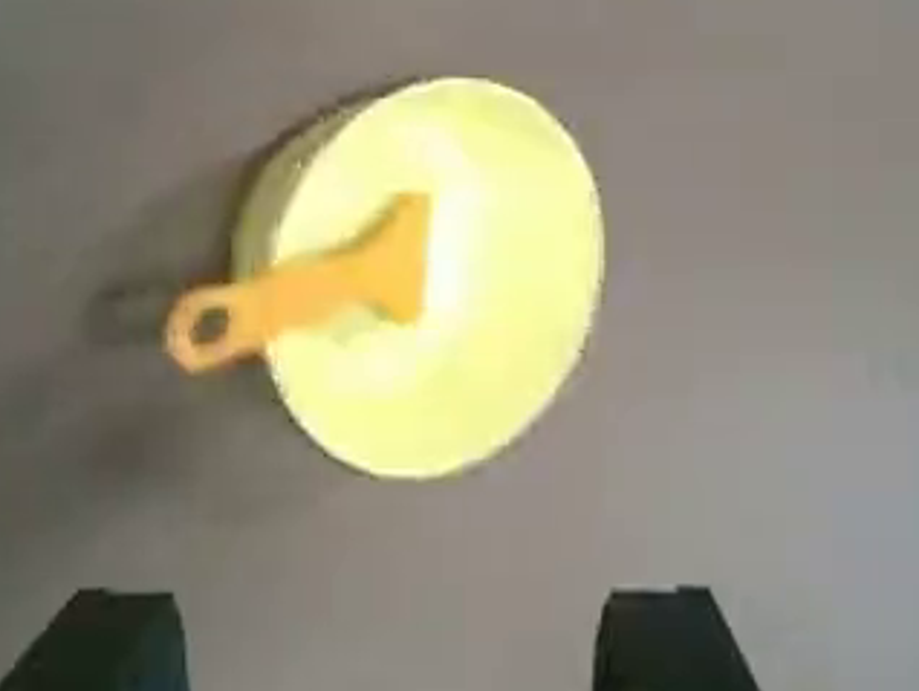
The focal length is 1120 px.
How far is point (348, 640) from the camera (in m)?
0.393
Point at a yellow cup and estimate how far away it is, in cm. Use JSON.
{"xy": [437, 281], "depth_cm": 37.5}
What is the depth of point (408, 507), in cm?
39.6
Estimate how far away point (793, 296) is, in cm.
50.5
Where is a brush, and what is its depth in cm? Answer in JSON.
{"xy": [299, 299], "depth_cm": 30.0}
